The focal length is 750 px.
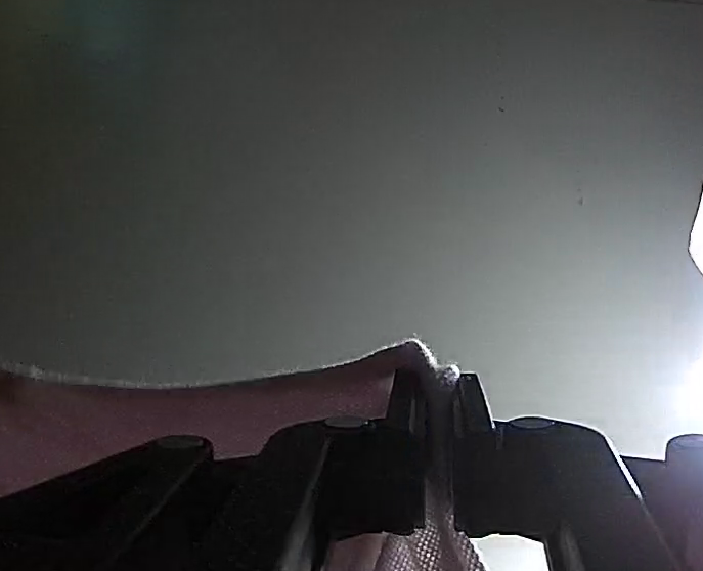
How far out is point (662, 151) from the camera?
31.40 inches

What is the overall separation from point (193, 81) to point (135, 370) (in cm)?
38.9

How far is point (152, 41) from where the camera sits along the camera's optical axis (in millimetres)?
1022

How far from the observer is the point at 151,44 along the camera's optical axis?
1022 millimetres

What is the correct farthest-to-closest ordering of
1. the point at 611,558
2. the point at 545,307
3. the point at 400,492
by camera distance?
the point at 545,307
the point at 400,492
the point at 611,558

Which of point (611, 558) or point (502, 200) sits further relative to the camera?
point (502, 200)

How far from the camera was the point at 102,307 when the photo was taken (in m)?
0.95

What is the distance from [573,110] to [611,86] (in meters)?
0.06

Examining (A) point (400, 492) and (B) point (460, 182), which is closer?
(A) point (400, 492)

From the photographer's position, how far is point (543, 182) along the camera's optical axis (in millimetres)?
829

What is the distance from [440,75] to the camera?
2.943 feet

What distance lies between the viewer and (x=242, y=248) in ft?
2.99

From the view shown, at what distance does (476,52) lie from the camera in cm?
89.2

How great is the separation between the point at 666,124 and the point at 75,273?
30.15 inches

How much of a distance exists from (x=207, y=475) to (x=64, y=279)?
95.9 cm

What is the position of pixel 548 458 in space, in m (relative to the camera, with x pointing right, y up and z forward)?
(0.024, -0.022, 0.090)

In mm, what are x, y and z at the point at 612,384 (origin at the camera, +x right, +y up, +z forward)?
(267, -106, 754)

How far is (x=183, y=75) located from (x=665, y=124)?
62.8 cm

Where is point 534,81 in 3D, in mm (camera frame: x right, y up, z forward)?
(216, 241, 861)

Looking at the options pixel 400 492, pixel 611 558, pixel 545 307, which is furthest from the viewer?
pixel 545 307

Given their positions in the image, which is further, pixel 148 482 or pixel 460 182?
pixel 460 182

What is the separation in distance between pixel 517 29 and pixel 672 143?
24.2cm

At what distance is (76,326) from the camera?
953mm
